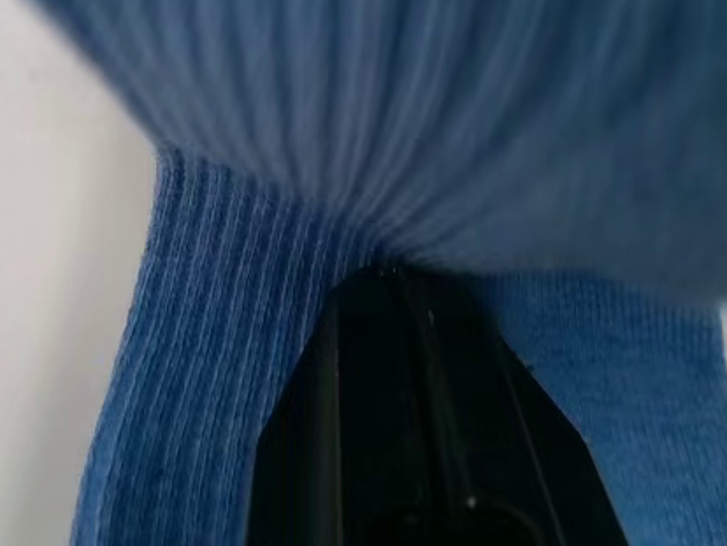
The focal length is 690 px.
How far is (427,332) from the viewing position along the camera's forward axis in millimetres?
72

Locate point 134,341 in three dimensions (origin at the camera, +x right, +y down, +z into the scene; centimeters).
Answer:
(-2.9, 0.9, 8.7)

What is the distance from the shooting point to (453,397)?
0.066 m

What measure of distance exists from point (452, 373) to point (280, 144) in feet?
0.116

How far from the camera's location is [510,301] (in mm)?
92

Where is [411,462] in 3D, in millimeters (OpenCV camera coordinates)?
(4, 16, 62)

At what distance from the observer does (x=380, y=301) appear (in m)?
0.078

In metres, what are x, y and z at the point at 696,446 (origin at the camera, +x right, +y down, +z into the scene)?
(0.047, 0.024, 0.101)

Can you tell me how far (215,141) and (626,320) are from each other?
6.2 cm

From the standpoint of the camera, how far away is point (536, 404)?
69 millimetres

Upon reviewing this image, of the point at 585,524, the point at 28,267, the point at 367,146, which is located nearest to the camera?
the point at 585,524

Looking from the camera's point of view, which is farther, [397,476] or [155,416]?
[155,416]

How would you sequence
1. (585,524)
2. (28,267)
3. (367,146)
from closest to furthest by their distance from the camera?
(585,524)
(367,146)
(28,267)

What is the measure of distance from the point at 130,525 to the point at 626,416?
0.068 metres

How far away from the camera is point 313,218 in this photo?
3.39 inches

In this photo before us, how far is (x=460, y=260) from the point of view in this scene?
0.290 ft

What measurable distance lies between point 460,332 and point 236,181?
34 mm

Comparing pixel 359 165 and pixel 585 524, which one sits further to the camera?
pixel 359 165

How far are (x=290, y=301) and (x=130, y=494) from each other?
3.0cm

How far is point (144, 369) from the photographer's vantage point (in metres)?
0.086

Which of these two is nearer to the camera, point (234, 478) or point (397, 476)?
point (397, 476)

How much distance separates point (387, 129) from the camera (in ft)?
0.265
